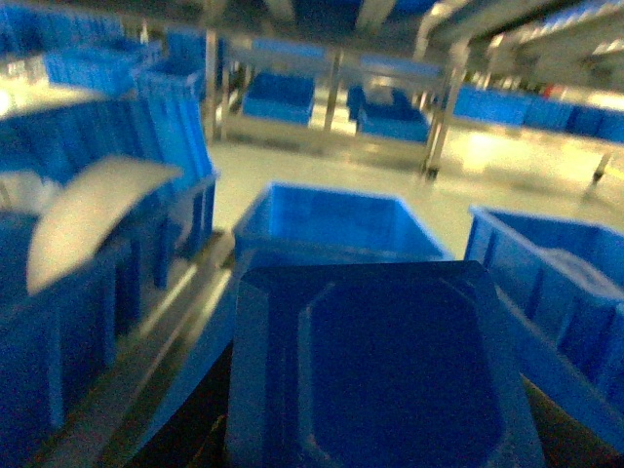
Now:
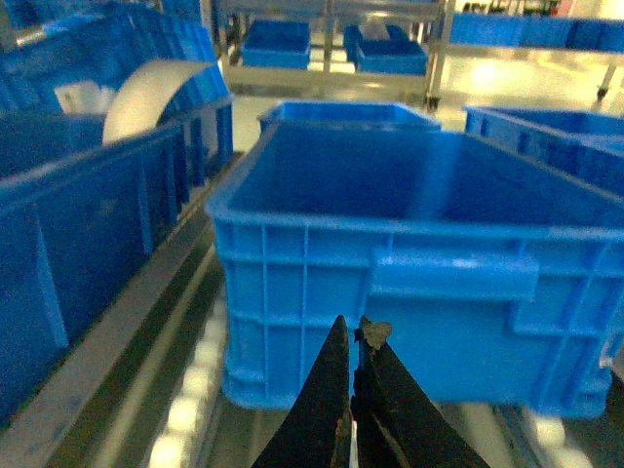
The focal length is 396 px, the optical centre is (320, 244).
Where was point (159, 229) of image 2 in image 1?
[82, 381]
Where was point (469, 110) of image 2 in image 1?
[476, 216]
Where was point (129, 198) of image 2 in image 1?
[25, 374]
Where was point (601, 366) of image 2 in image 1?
out of view
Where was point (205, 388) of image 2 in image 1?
out of view
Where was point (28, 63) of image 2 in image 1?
out of view
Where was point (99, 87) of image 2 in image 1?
[42, 179]
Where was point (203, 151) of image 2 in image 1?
[169, 248]
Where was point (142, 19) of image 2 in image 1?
[104, 109]
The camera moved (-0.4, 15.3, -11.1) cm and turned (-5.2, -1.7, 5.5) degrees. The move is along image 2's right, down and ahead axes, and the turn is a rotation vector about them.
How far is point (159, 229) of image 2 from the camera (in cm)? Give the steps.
In image 1: (82, 381)
Lens distortion: small
With the camera's turn undone = (82, 381) rotated by (5.2, 1.7, -5.5) degrees = (116, 360)
Disparity in y = 360 - 229 = 131 px
Pixels from centre = 360 - 244 = 116 px
Depth = (focal length * move down - pixels from centre * move ahead) / disparity = (396 * 15.3 - 116 * (-11.1)) / 131 = (6058.8 - (-1287.6)) / 131 = 7346.4 / 131 = 56.1 cm
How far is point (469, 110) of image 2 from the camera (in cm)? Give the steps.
In image 1: (476, 216)
Lens distortion: small
With the camera's turn undone = (476, 216) rotated by (5.2, 1.7, -5.5) degrees = (487, 163)
Disparity in y = 163 - 110 = 53 px
Pixels from centre = 163 - 244 = -81 px
Depth = (focal length * move down - pixels from centre * move ahead) / disparity = (396 * 15.3 - (-81) * (-11.1)) / 53 = (6058.8 - 899.1) / 53 = 5159.7 / 53 = 97.4 cm
